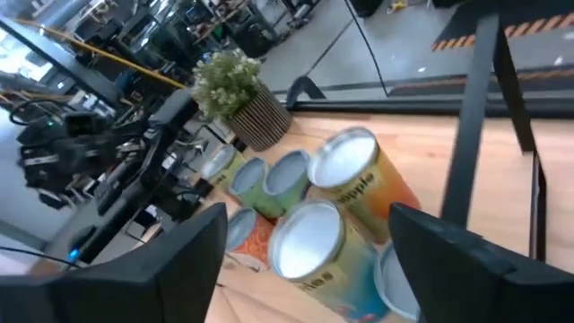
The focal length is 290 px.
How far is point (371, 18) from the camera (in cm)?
325.9
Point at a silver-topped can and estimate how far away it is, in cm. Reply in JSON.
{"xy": [220, 169], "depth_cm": 42.9}
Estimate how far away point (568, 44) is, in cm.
141.6
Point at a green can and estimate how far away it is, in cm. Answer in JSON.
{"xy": [246, 187], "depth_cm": 37.2}
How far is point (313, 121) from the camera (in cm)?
64.3
